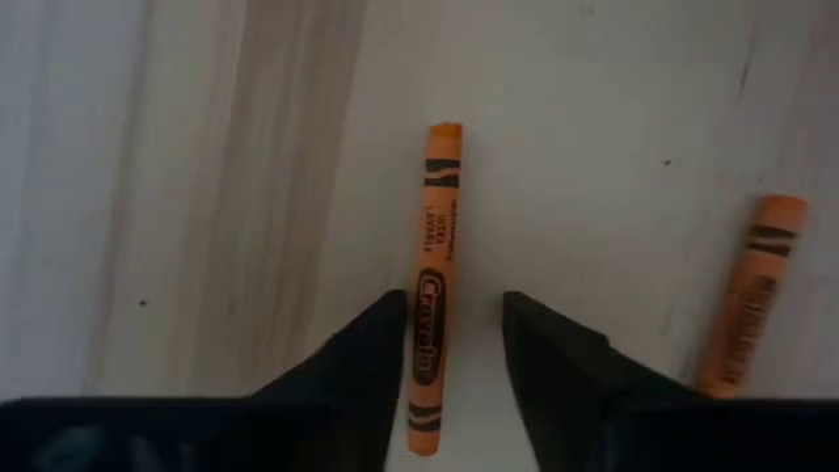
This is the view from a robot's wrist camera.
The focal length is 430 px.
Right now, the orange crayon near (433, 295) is 2.0 centimetres from the gripper tips.
